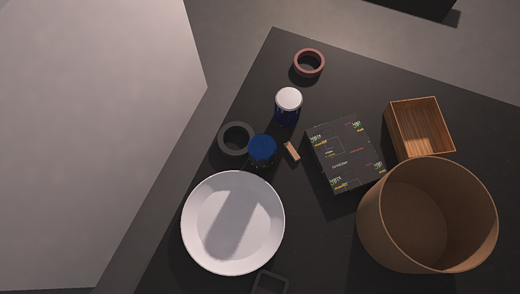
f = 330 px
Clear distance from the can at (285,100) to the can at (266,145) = 8.2 cm
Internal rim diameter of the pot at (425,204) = 23.5 cm
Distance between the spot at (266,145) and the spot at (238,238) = 25.0 cm
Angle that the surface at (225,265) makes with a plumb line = 58 deg
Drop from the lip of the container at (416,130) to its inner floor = 5.9 cm
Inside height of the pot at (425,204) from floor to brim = 18.9 cm
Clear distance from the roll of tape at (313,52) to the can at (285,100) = 11.5 cm
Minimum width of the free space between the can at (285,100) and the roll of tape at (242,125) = 7.4 cm
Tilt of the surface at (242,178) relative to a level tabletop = 34 deg
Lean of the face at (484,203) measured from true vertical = 0 deg
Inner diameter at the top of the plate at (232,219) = 26.0 cm
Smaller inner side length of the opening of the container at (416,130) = 12.5 cm
